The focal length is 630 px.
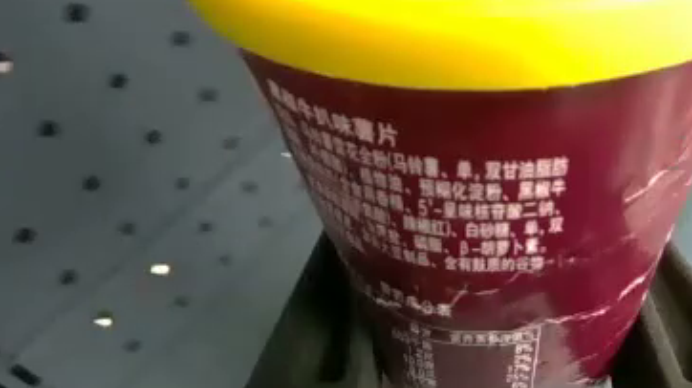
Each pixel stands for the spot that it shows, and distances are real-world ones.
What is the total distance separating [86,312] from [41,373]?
0.026 m

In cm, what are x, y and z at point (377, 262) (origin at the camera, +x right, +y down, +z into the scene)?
(0.4, 0.8, 7.1)

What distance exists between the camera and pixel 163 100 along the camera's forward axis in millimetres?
240

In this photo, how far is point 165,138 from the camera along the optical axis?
247 mm

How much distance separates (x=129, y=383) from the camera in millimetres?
271

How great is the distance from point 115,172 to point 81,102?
1.17 inches

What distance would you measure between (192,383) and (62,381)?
0.151ft

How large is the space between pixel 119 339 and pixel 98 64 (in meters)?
0.110

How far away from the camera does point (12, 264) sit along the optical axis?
224mm

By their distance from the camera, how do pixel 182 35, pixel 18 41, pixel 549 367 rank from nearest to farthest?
1. pixel 549 367
2. pixel 18 41
3. pixel 182 35

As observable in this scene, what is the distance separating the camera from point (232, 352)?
271mm

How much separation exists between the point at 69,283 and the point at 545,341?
0.677 feet

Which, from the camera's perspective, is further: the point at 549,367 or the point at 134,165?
the point at 134,165

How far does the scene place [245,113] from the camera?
27.0 cm

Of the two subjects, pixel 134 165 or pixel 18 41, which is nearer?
pixel 18 41

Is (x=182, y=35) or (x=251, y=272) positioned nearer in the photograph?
(x=182, y=35)

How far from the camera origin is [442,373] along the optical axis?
3.26 inches

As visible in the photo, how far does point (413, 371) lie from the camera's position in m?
0.086

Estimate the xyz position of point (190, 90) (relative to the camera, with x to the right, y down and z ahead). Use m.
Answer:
(-0.056, -0.038, 0.248)

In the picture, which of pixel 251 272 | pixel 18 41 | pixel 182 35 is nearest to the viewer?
pixel 18 41

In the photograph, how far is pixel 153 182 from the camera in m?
0.251

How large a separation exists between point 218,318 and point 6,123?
11.7cm

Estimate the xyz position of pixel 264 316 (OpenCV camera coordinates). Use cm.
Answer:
(-3.4, 5.4, 28.0)
